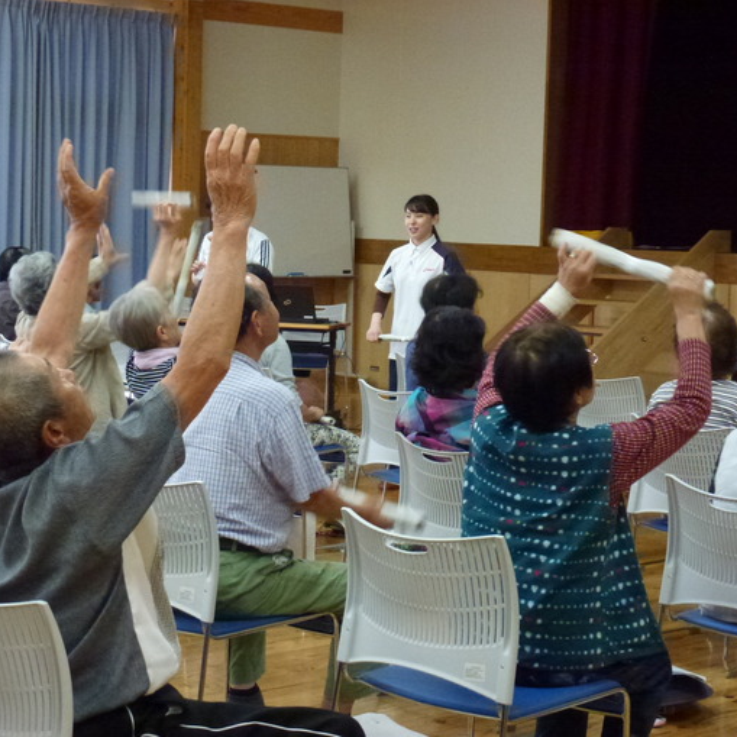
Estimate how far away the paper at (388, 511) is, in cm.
472.0
